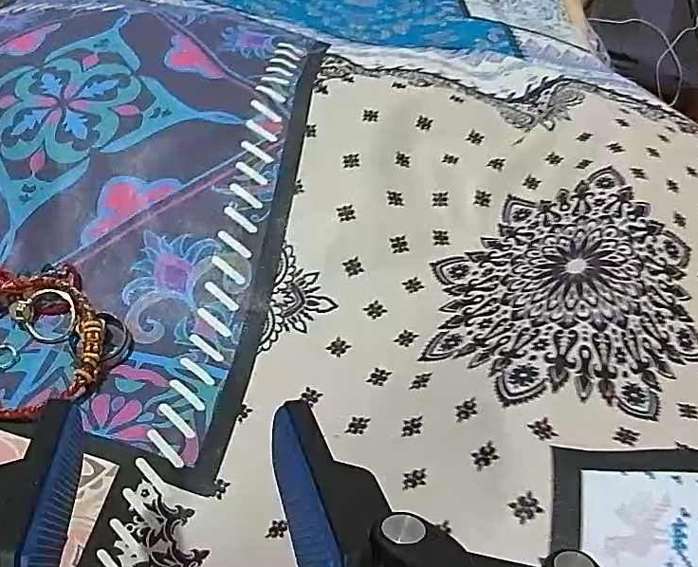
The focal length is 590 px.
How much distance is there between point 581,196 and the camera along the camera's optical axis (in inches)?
7.94

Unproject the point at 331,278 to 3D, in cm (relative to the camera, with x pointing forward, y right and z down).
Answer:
(20.8, -0.6, -0.2)

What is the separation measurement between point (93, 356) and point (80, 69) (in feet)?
0.48

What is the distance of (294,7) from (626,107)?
0.946 feet

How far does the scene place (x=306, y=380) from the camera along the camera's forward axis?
186mm

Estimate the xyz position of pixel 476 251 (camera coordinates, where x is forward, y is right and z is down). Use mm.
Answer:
(212, 47, -11)

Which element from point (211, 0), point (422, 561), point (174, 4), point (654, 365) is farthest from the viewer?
point (211, 0)

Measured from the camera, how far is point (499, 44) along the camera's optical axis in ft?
1.41

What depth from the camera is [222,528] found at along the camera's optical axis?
0.501 ft

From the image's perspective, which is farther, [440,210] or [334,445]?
[440,210]

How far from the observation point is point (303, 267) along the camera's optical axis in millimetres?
209

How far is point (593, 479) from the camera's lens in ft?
0.41

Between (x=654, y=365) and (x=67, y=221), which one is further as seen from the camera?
(x=67, y=221)

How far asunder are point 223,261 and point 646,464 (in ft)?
0.51

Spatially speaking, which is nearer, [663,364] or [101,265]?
[663,364]

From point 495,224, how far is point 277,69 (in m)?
0.12

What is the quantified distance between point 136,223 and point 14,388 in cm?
7.7

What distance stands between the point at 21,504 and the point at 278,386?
116 mm

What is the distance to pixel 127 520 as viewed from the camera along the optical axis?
0.15m

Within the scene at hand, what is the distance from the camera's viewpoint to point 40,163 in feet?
0.71

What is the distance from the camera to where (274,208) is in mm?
217

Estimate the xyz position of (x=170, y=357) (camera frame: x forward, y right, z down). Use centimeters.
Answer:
(18.8, -5.9, 2.5)

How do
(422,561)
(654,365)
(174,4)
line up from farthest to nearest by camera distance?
(174,4)
(654,365)
(422,561)
